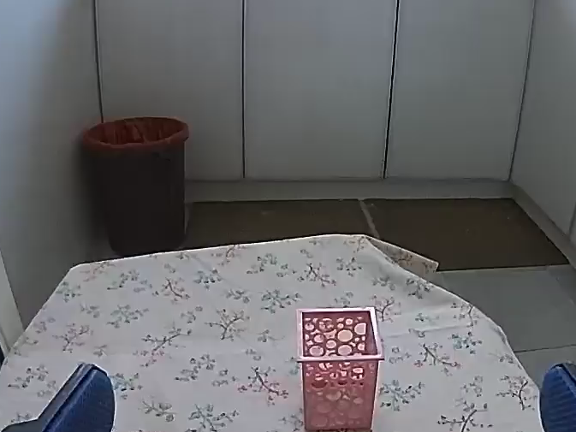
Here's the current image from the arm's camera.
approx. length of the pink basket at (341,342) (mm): 119
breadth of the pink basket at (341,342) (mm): 66
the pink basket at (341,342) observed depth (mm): 514
